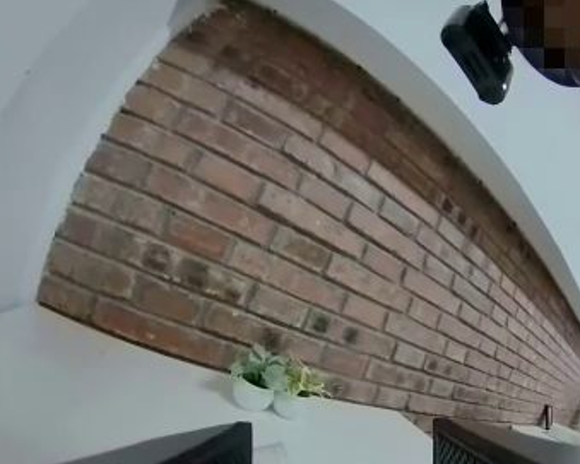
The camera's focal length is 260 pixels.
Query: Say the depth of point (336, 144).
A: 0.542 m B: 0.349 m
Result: A
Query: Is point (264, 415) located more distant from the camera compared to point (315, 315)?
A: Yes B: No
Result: B
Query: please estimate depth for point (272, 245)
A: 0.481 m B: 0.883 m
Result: A
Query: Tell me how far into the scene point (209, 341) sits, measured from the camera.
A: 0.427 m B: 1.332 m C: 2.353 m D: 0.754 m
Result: A
